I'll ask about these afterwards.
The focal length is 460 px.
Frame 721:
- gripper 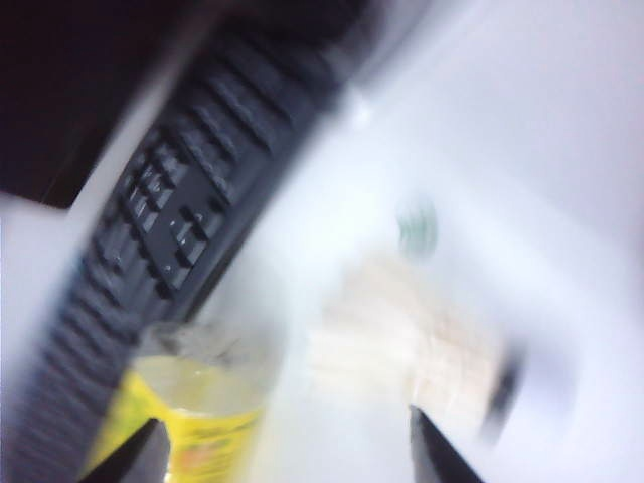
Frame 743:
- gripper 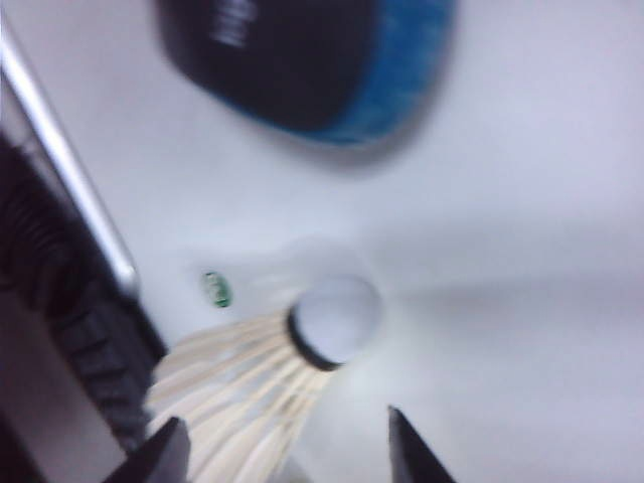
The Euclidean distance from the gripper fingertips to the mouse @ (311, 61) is 7.2 cm.
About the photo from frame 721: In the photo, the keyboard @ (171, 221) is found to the left of the gripper.
